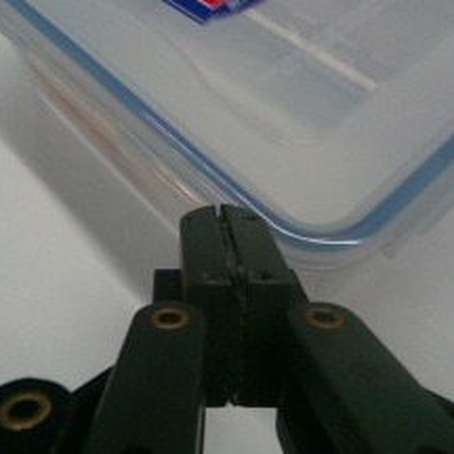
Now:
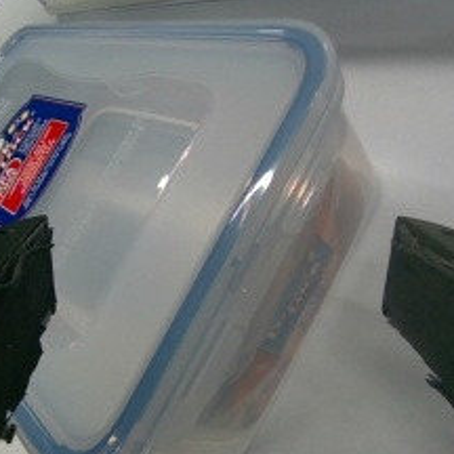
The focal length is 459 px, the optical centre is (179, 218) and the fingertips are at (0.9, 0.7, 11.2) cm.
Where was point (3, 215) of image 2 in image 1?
[194, 5]
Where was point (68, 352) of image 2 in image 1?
[278, 147]
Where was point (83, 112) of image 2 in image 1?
out of view
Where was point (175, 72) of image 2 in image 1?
out of view
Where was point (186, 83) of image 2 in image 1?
out of view
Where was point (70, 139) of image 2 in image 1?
out of view
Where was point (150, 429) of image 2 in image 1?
[398, 235]
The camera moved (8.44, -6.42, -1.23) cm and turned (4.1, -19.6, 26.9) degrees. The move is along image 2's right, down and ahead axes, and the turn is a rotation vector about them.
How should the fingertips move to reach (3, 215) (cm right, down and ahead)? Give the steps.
In image 1: (194, 5)
Lens distortion: small
Corrected for the turn = (194, 5) rotated by (-4.1, 19.6, -26.9) degrees = (256, 16)
Disparity in x = 256 - 3 = 253 px
Pixels from centre = 256 - 179 = 77 px
Depth = (focal length · move right - pixels from centre · move ahead) / disparity = (459 · 8.44 - 77 · (-1.23)) / 253 = (3873.96 - (-94.71)) / 253 = 3968.67 / 253 = 15.7 cm
Right of the camera = (x - centre x) · depth / focal length = (3 - 179) · 15.7 / 459 = -6.0 cm
Down from the camera = (y - centre y) · depth / focal length = (215 - 218) · 15.7 / 459 = -0.1 cm
From the fingertips = (right, down, depth) - fingertips = (-6.0, -0.1, 15.7) - (0.9, 0.7, 11.2) = (-6.9, -0.8, 4.5) cm
Would the fingertips close on that exact spot? no
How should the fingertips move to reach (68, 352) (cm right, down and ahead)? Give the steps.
In image 1: (278, 147)
Lens distortion: small
Corrected for the turn = (278, 147) rotated by (-4.1, 19.6, -26.9) degrees = (411, 92)
Disparity in x = 411 - 68 = 343 px
Pixels from centre = 411 - 179 = 232 px
Depth = (focal length · move right - pixels from centre · move ahead) / disparity = (459 · 8.44 - 232 · (-1.23)) / 343 = (3873.96 - (-285.36)) / 343 = 4159.32 / 343 = 12.1 cm
Right of the camera = (x - centre x) · depth / focal length = (68 - 179) · 12.1 / 459 = -2.9 cm
Down from the camera = (y - centre y) · depth / focal length = (352 - 218) · 12.1 / 459 = 3.5 cm
From the fingertips = (right, down, depth) - fingertips = (-2.9, 3.5, 12.1) - (0.9, 0.7, 11.2) = (-3.8, 2.8, 0.9) cm
Would the fingertips close on that exact spot? no
